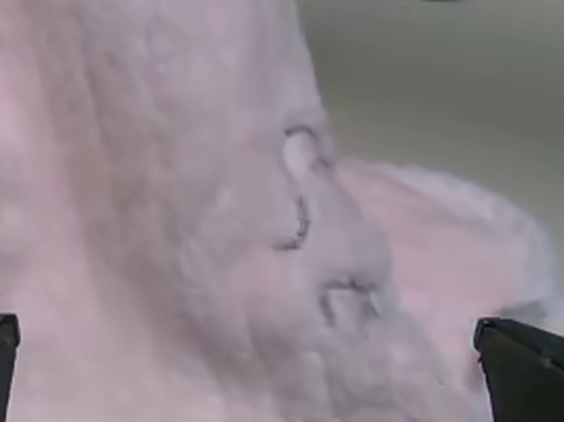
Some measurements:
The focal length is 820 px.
| the spot at (x=19, y=66) distance from lens | 17.4 centimetres |
| depth at the spot at (x=478, y=219) | 24.5 centimetres |
| d_depth(the spot at (x=470, y=264), the spot at (x=50, y=375)) | 5.1 centimetres |
| distance from camera to the spot at (x=544, y=157) | 28.4 centimetres |
| measured depth of the spot at (x=50, y=398) | 17.7 centimetres |
| the spot at (x=208, y=400) camera distance | 18.2 centimetres |
